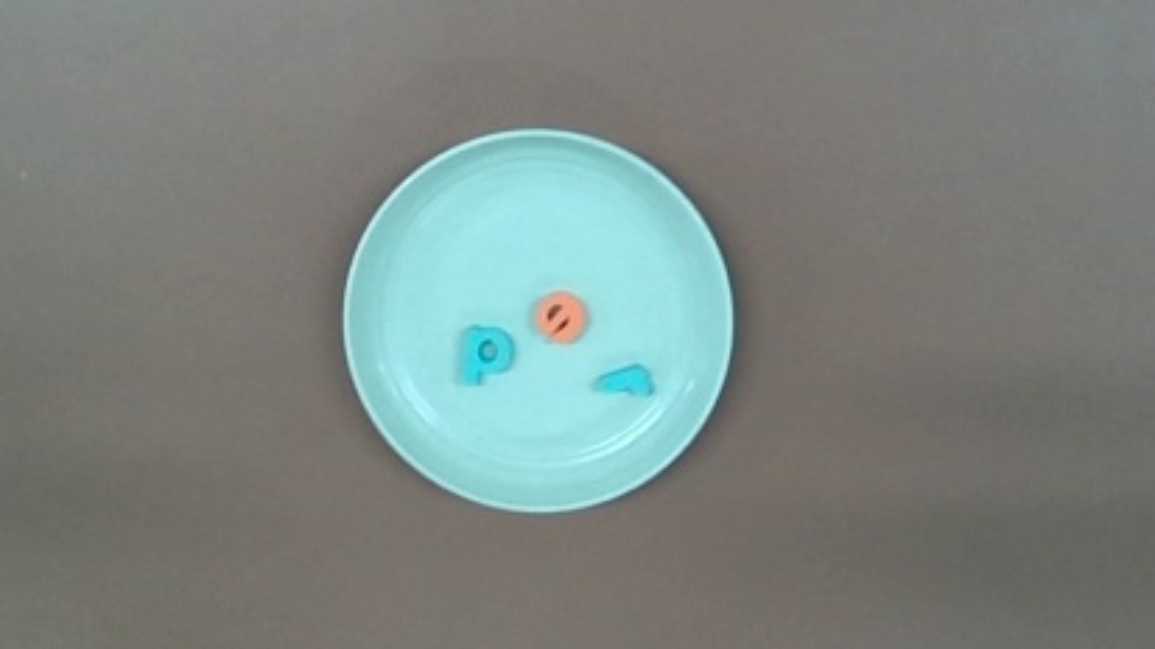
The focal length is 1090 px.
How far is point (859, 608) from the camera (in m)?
0.592
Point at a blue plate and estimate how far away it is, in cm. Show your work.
Pixel: (546, 409)
Edge pixels: (345, 320), (731, 320)
Span in pixels = 731 − 345 = 386 px
True span ≈ 19.8 cm
Distance = focal length × true span ÷ span in pixels = 1090 × 19.8 ÷ 386 = 55.9 cm
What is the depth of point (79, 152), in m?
0.577
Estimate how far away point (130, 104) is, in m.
0.570
